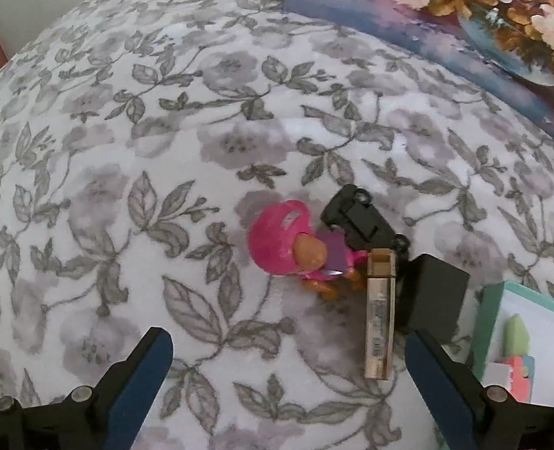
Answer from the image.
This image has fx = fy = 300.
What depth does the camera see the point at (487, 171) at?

I'd say 24.4 centimeters.

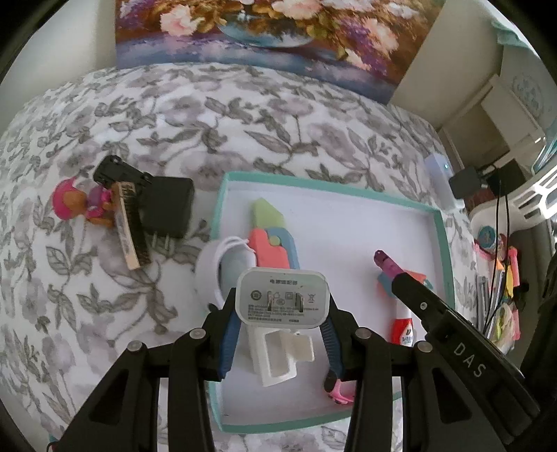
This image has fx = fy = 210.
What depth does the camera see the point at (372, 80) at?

I'd say 30.2 centimeters.

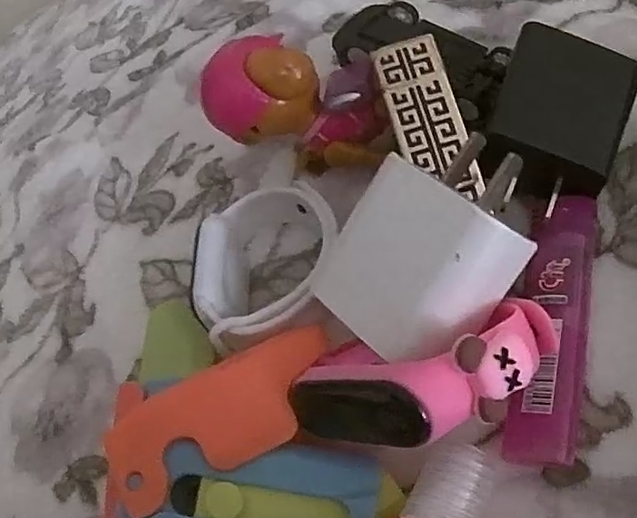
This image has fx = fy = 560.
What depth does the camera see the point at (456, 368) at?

I'd say 10.8 centimeters.

